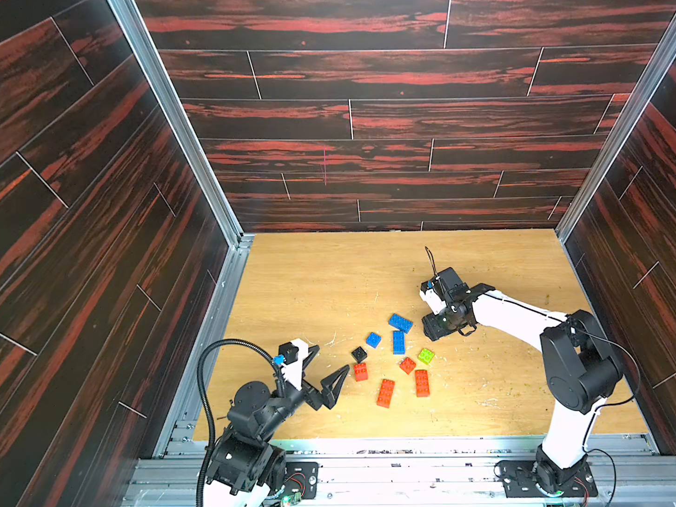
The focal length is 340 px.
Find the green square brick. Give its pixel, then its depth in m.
(425, 355), 0.924 m
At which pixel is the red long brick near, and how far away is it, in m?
(383, 399), 0.850 m
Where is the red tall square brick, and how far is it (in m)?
(361, 370), 0.879 m
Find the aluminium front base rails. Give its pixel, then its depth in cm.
(360, 477), 76.2 cm
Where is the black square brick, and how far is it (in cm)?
(359, 353), 92.4 cm
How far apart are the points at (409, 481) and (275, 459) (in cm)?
30.7
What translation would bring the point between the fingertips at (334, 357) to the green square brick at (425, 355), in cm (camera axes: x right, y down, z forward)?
22.1, 4.2, 18.3
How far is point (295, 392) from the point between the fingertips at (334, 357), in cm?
11.5
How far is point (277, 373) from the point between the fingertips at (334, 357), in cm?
14.2
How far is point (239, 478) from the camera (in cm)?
55.0
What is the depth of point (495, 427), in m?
0.832
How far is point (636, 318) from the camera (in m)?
0.885
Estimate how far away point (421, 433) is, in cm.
82.0
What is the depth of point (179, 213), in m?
0.931
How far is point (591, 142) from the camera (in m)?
0.985
